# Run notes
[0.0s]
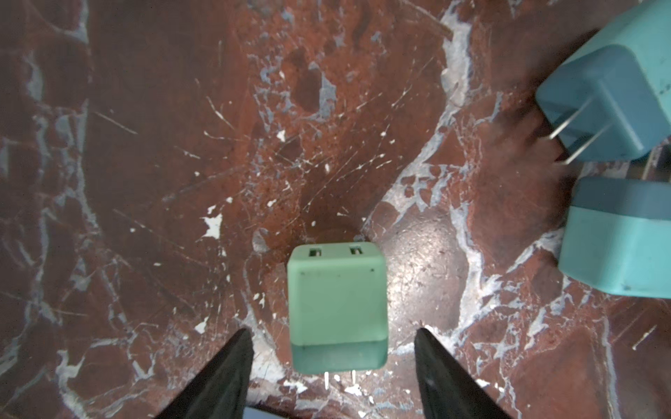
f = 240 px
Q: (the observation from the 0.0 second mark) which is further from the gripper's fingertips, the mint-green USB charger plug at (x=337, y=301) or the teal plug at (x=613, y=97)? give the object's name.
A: The teal plug
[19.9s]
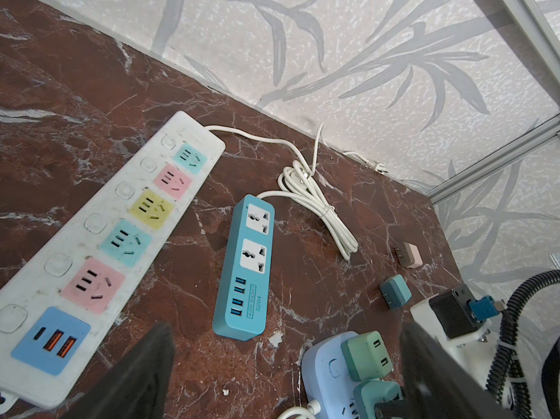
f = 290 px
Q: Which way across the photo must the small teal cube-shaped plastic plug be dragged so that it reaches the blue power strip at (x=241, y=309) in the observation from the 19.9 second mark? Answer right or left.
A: Left
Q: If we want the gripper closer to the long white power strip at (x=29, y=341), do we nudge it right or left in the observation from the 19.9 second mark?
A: Left
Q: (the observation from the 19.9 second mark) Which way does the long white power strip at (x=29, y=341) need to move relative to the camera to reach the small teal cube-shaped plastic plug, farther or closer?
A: Farther
